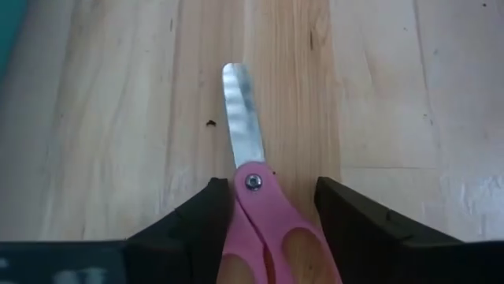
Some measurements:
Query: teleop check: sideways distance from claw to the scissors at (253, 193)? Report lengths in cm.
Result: 1.0 cm to the left, roughly.
